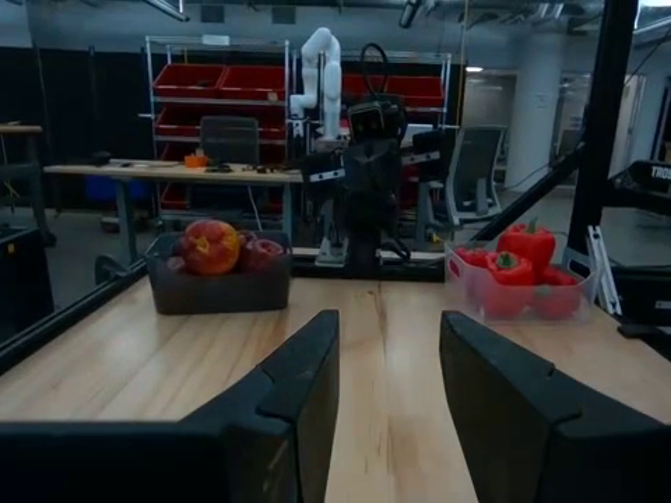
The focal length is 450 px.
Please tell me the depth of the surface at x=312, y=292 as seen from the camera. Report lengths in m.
0.701 m
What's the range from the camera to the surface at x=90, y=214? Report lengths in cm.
456.3 cm
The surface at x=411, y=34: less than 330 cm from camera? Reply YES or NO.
NO
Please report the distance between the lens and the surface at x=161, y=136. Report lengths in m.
3.611 m
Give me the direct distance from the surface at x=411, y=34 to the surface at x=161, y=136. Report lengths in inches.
99.0 in
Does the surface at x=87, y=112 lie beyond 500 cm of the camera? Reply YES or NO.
NO
